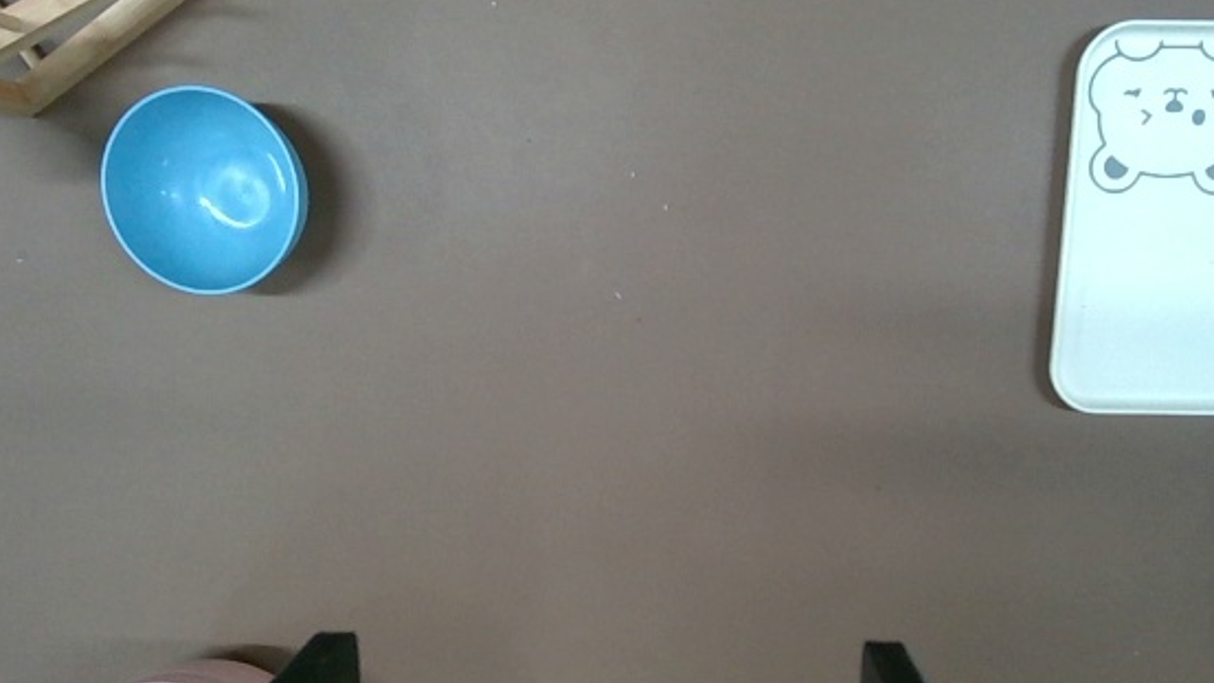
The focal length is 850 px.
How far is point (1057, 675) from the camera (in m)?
0.653
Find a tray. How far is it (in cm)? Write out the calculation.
Location: (1212, 192)
Edges: (1205, 23), (1205, 413)
Apparent size = 413 − 23 = 390 px
Physical size ≈ 27.0 cm
Distance from the camera = focal length × physical size / apparent size = 850 × 27.0 / 390 = 58.8 cm
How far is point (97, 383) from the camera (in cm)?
63.8
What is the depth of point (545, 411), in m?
0.630
